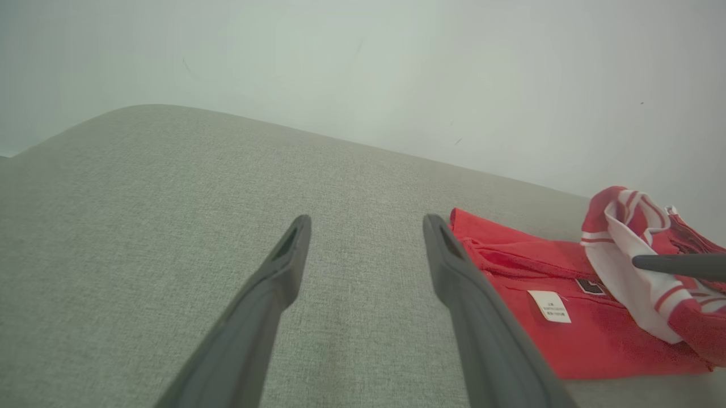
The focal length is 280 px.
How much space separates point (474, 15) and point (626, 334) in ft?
1.767

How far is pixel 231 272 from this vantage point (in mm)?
198

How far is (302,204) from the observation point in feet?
0.887

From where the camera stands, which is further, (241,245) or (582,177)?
(582,177)

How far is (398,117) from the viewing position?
594mm

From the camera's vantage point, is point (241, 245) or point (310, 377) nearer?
point (310, 377)

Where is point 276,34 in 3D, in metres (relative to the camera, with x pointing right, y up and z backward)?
(-0.159, 0.330, -0.494)

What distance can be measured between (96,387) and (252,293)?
0.147 meters

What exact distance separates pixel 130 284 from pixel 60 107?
0.660 metres

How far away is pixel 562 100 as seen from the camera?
23.12 inches

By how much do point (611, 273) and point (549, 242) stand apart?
0.061 meters

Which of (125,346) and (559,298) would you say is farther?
(559,298)

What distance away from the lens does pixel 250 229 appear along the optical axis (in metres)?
0.231

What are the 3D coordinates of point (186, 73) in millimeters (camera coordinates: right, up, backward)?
(-343, 275, -522)

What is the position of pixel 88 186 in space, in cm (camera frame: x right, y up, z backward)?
(-24.3, 2.5, -23.2)

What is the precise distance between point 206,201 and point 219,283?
9.1 centimetres

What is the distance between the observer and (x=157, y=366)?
0.149 m

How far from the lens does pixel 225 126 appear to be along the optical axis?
38.2 centimetres

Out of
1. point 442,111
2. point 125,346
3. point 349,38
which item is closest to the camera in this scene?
point 125,346

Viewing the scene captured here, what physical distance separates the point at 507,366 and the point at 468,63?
2.005 ft

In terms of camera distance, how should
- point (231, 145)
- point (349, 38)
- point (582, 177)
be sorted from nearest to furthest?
point (231, 145) → point (349, 38) → point (582, 177)

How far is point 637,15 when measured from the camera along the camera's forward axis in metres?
0.493

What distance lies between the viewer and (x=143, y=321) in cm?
16.2
